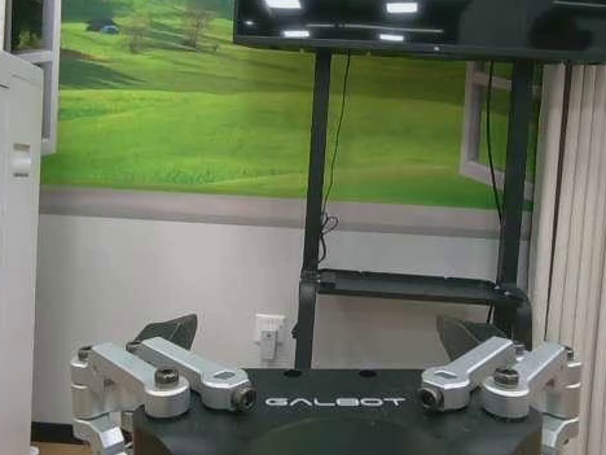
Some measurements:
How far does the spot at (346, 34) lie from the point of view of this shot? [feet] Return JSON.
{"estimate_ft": 3.8}
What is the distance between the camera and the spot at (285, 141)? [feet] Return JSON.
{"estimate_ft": 4.7}
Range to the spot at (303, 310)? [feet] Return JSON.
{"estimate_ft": 4.1}
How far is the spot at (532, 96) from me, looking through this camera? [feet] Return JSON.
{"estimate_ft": 4.6}
